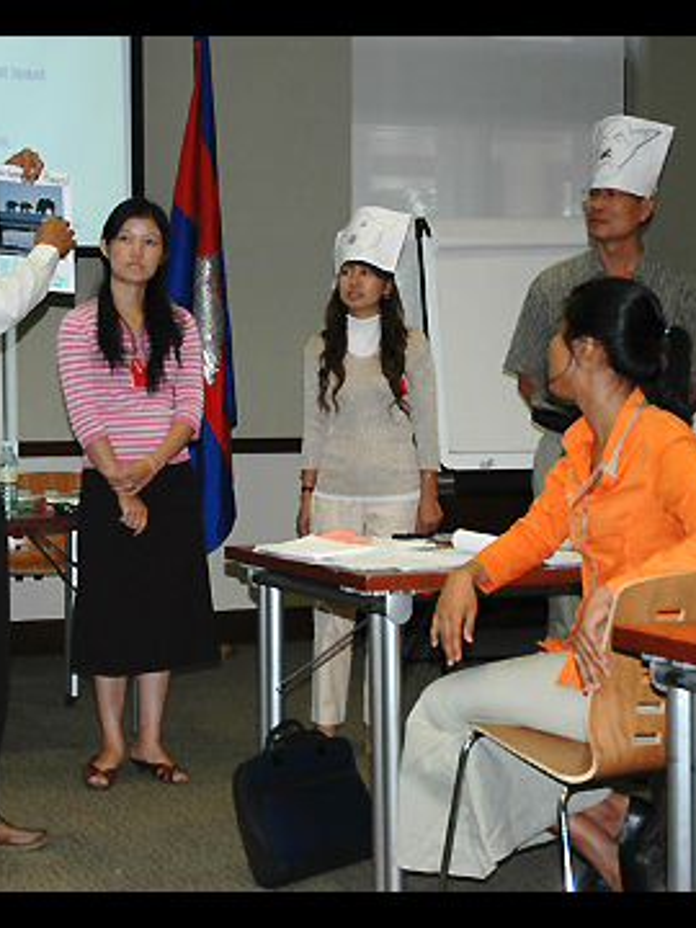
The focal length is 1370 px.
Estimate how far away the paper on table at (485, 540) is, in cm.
285.5
